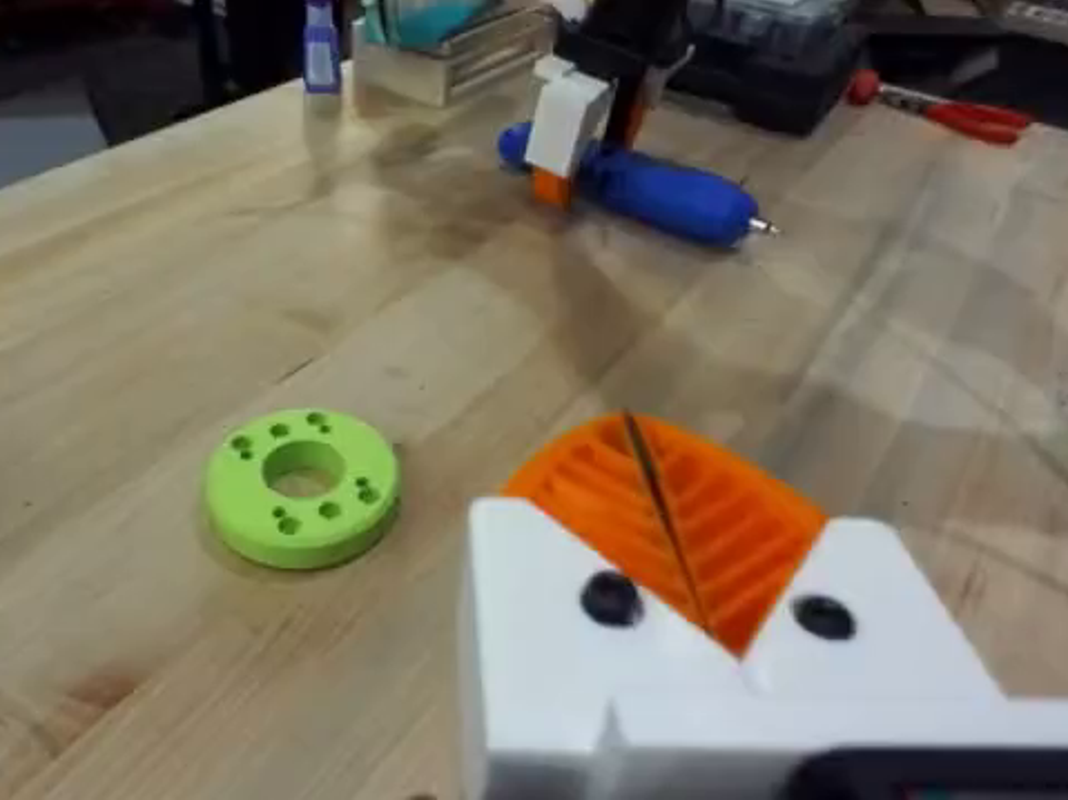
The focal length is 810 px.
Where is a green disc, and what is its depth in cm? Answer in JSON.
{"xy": [299, 477], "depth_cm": 39.5}
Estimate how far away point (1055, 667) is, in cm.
33.7
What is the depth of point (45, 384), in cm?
44.4
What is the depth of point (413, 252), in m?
0.56
